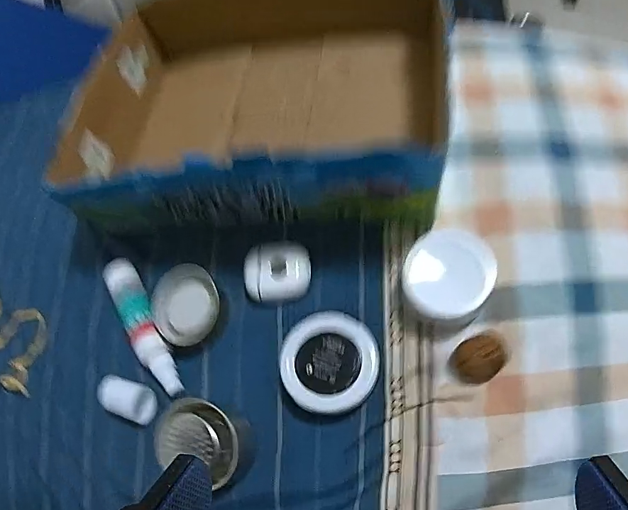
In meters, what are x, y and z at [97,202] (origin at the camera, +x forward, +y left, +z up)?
(0.354, 0.192, 0.053)

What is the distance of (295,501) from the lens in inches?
12.21

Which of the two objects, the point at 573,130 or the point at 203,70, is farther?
the point at 203,70

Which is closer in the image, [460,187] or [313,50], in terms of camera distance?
[460,187]

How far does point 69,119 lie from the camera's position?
382 mm

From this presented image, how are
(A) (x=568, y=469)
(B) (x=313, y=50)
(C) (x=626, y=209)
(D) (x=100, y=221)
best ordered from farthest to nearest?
1. (B) (x=313, y=50)
2. (D) (x=100, y=221)
3. (C) (x=626, y=209)
4. (A) (x=568, y=469)

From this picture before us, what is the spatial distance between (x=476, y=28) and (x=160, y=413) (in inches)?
20.56

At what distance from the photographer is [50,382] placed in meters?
0.399

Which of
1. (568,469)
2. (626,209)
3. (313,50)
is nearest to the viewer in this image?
(568,469)

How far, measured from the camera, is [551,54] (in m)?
0.407

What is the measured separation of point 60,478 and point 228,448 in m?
0.227

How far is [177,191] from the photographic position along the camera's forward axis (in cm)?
32.9

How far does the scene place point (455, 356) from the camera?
32.3cm

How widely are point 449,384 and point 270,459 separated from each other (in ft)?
0.520

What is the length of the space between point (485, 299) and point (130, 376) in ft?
1.055

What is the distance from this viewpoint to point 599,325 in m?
0.305

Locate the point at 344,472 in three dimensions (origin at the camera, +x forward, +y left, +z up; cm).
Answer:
(31.2, -2.0, -16.8)

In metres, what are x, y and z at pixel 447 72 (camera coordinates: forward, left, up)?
(0.304, -0.095, 0.143)

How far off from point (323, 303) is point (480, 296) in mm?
129

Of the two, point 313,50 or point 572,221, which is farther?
point 313,50

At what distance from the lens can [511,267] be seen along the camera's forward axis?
1.112 ft

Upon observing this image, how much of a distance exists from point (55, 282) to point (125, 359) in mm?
142

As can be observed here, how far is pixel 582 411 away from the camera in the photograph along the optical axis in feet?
0.937
